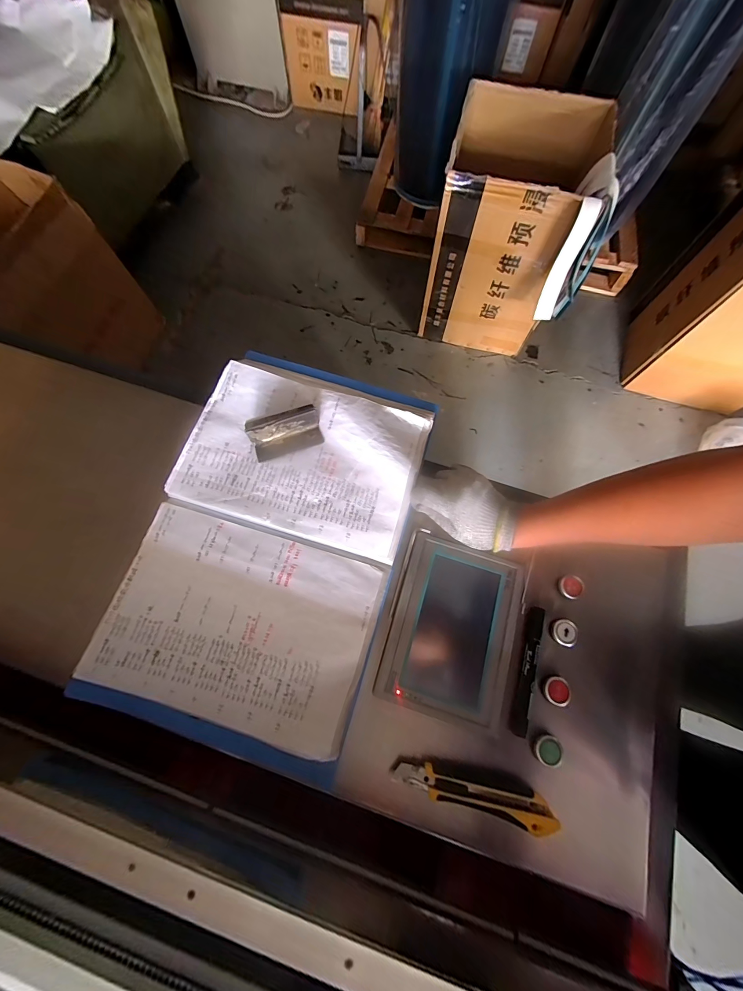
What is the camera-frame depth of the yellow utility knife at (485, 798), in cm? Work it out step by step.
Edges: (392, 765), (560, 825)
Physical span parallel to the image plane ≈ 18.0 cm
Span in pixels = √((560 - 392)² + (825 - 765)²) = 178 px
Focal length ≈ 340 px
Depth = focal length · physical span / span in pixels = 340 · 18.0 / 178 = 34.4 cm
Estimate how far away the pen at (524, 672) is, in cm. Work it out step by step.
Edges: (536, 606), (515, 735)
Physical span parallel to the image plane ≈ 14.8 cm
Span in pixels = √((536 - 515)² + (735 - 606)²) = 131 px
Depth = focal length · physical span / span in pixels = 340 · 14.8 / 131 = 38.4 cm
